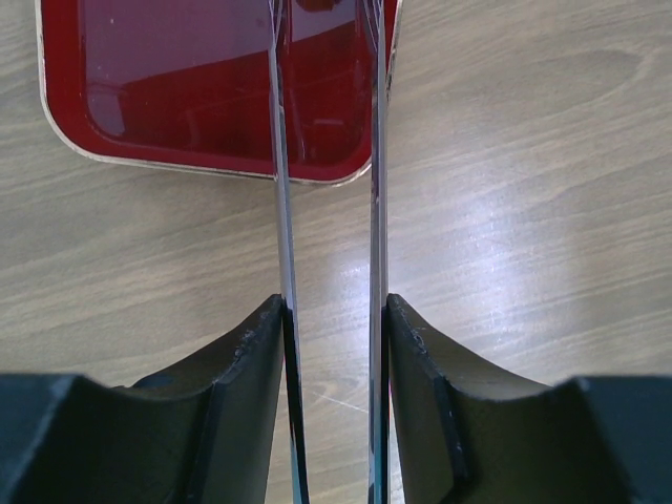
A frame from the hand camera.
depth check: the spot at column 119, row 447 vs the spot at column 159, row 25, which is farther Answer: The spot at column 159, row 25.
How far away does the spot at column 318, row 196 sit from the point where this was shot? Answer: Roughly 23.2 centimeters.
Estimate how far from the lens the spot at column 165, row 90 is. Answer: Roughly 21.3 centimeters.
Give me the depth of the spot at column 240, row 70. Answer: Roughly 21.2 centimeters.
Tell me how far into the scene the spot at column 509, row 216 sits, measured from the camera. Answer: Roughly 23.8 centimeters.
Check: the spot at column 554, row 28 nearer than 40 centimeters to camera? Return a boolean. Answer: True
